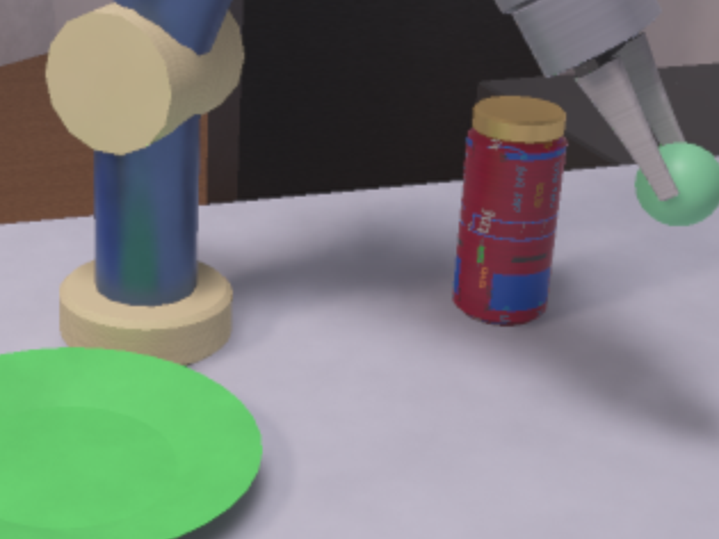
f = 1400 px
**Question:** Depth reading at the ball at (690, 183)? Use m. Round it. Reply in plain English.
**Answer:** The estimated depth of the ball at (690, 183) from the camera is 0.73 metres.

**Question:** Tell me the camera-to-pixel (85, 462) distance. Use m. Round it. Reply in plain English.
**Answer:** Along the camera's viewing axis, pixel (85, 462) is 0.76 metres out.

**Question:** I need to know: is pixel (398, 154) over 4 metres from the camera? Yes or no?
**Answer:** No.

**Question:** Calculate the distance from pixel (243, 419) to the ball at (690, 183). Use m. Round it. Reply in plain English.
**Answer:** A string stretched from pixel (243, 419) to the ball at (690, 183) would measure 0.27 metres.

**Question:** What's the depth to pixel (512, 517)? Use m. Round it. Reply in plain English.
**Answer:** From the viewpoint of this photo, pixel (512, 517) is 0.76 metres away.

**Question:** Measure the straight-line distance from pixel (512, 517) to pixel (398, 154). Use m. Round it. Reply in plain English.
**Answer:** The estimated distance from pixel (398, 154) to pixel (512, 517) is 1.97 metres.

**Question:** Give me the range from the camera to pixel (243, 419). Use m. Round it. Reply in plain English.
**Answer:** Seen from the camera, pixel (243, 419) lies at a depth of 0.79 metres.

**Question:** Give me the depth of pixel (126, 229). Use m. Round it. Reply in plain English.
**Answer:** From the lens, pixel (126, 229) is about 0.85 metres away.

